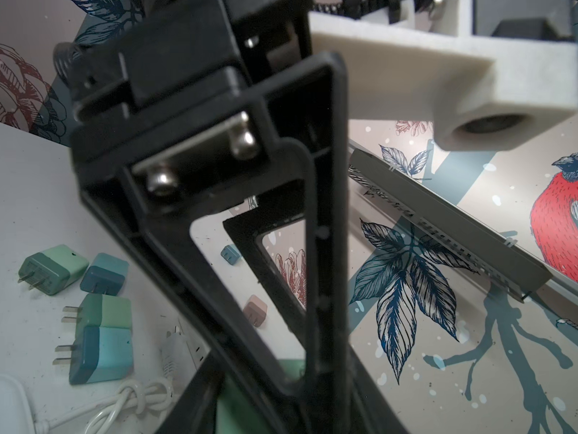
> nearer the camera? the spot at pixel <363, 232> or the spot at pixel <113, 363>
Format: JSON
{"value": "spot at pixel <113, 363>"}
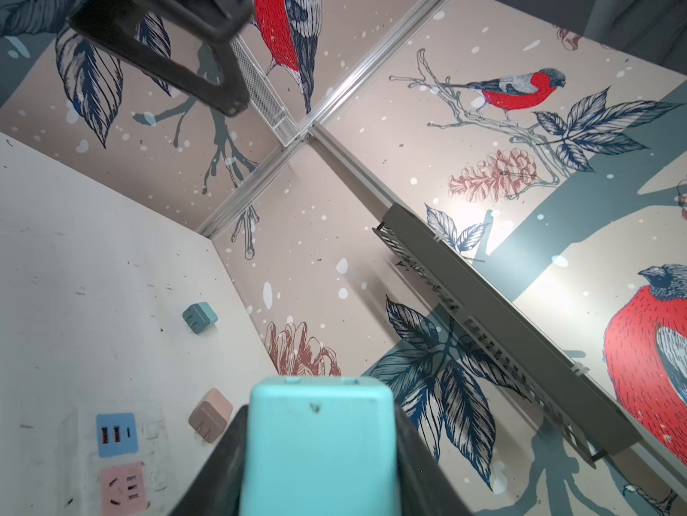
> nearer the camera? the spot at pixel <636, 262> or the spot at pixel <509, 141>
Format: JSON
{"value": "spot at pixel <636, 262>"}
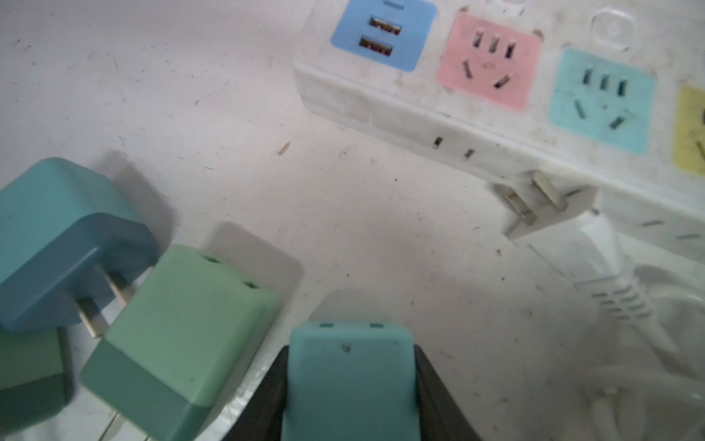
> nearer the camera? the spot at pixel <631, 180> or the spot at pixel <207, 45>
Format: JSON
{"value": "spot at pixel <631, 180>"}
